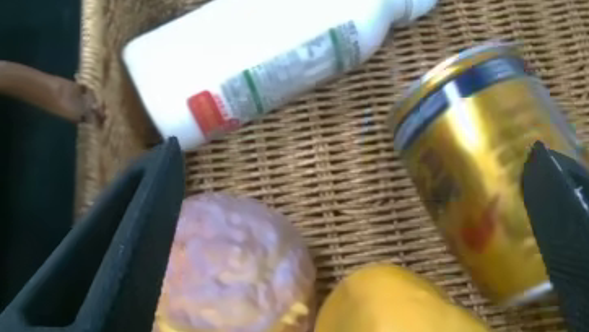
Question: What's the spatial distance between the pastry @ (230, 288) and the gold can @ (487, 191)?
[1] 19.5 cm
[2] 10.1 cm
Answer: 2

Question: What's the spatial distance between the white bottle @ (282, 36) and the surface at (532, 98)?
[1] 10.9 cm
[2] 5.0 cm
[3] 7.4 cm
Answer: 1

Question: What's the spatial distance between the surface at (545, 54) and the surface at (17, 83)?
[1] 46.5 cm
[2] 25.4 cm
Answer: 2

